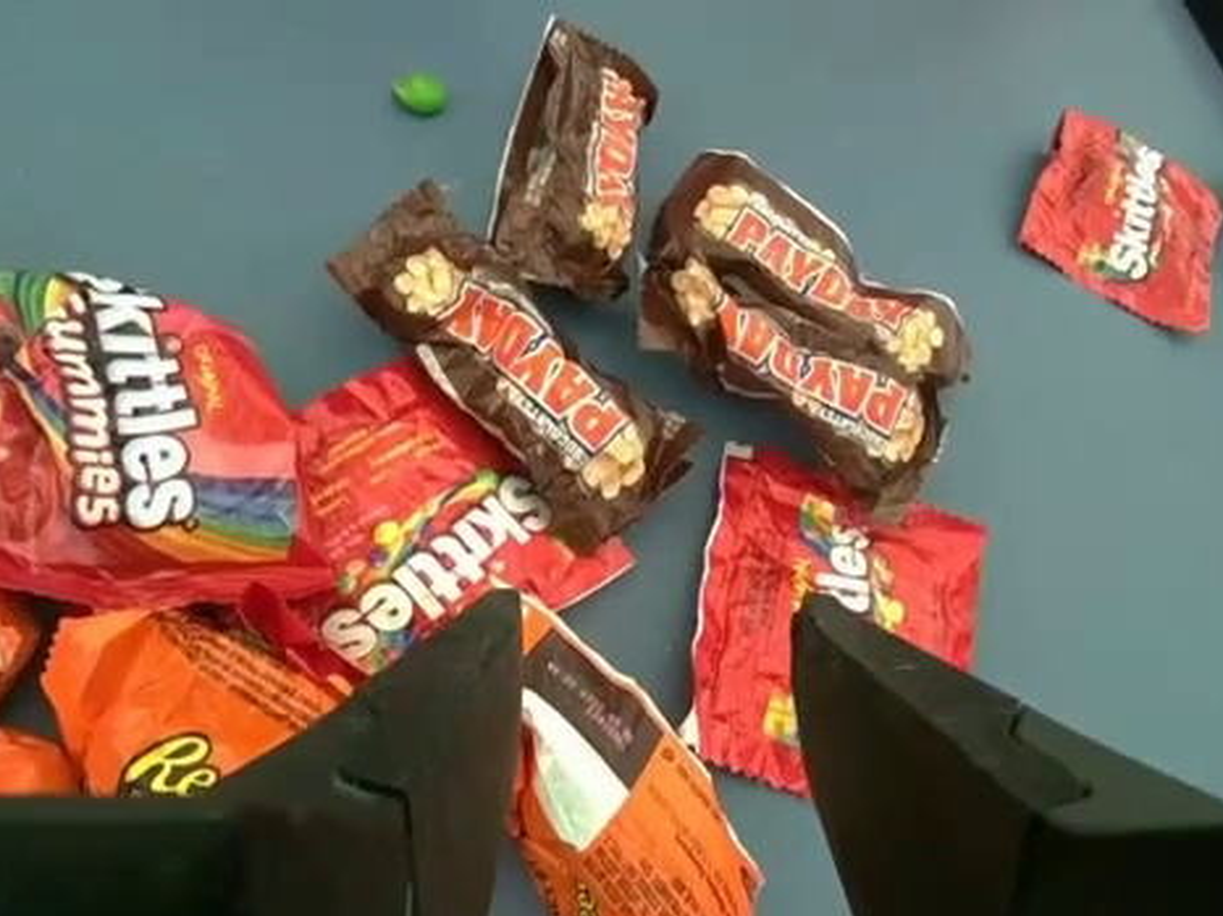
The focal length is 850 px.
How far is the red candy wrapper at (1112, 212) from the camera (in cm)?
32.4
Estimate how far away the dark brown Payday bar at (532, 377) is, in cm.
19.7
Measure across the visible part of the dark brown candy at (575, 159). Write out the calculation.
True size ≈ 3.9 cm
Opposite edges: (507, 146), (636, 171)
Apparent size = √((636 − 507)² + (171 − 146)²) = 131 px
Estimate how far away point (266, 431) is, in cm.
16.7
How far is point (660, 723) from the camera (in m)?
0.158
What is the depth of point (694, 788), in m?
0.157
